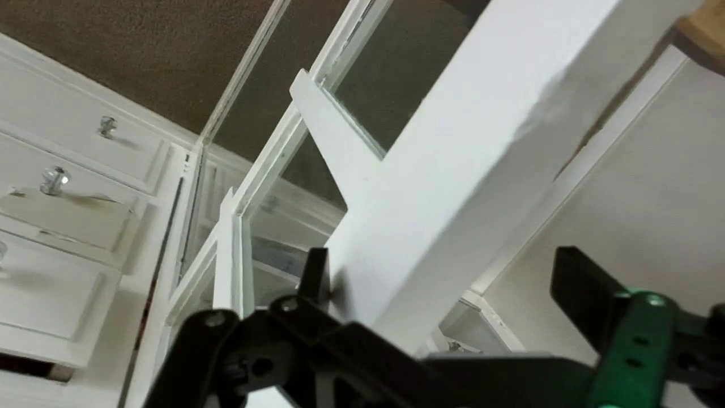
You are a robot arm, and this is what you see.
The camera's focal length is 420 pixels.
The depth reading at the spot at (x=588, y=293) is 13.6 cm.
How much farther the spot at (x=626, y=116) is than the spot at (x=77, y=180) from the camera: 64.9 cm.
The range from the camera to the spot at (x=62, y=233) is 51.0 cm.
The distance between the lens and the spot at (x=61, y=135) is 69.6 cm.
